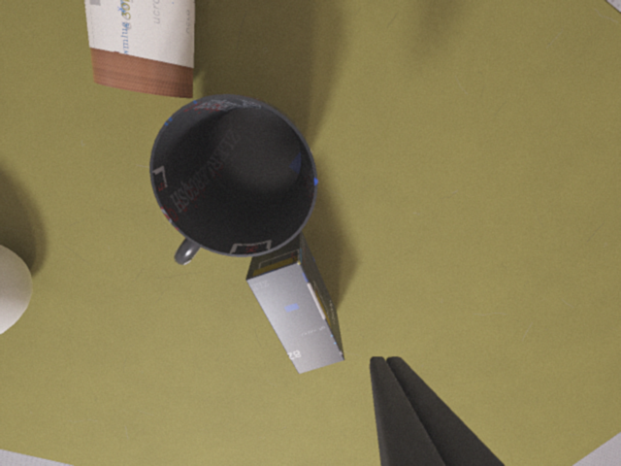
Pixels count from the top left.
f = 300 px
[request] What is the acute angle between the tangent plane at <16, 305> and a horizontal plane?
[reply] 90°
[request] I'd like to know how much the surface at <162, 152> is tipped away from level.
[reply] 89°
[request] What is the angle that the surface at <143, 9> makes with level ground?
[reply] 24°
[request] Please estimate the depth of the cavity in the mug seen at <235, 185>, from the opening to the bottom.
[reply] 6 centimetres
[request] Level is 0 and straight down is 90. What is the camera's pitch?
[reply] 65°
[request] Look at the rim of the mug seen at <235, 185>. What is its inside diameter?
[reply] 7 centimetres
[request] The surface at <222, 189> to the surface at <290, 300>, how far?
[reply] 9 centimetres
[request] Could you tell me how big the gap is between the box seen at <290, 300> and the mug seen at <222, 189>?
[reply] 2 centimetres
